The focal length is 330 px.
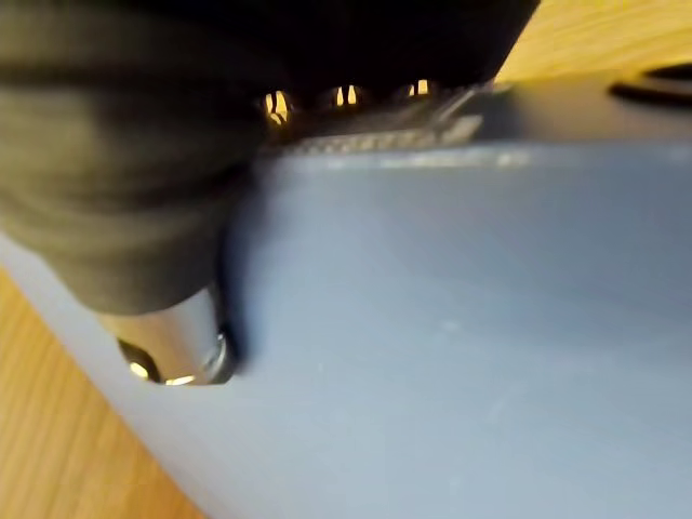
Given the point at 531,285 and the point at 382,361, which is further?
the point at 382,361

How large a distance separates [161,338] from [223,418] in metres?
0.051

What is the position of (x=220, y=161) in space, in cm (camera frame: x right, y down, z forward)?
(-1.9, -1.8, 5.4)

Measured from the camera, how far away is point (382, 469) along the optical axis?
0.096 metres

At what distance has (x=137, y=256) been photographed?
0.060 metres

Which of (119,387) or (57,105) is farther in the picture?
(119,387)

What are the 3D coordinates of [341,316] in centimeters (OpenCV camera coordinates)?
(0.1, 0.9, 6.6)

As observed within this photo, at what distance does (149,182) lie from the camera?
50 millimetres

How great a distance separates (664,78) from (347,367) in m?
0.078

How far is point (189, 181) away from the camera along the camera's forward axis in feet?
0.175

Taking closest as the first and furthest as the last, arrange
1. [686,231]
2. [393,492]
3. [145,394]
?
[686,231], [393,492], [145,394]

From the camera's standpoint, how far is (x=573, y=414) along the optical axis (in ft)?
0.181

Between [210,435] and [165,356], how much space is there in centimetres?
5.2

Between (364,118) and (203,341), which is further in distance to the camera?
(203,341)

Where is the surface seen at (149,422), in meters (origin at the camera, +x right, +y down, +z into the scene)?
(-0.088, 0.070, 0.153)

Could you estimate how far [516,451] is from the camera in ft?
0.218

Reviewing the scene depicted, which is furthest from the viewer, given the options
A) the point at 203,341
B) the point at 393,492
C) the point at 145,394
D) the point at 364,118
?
the point at 145,394

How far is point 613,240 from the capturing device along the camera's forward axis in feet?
0.132

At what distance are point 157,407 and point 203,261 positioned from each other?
110 millimetres

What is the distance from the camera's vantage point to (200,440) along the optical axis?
121mm

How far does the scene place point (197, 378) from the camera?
89 millimetres

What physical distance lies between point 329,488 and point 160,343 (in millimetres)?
85
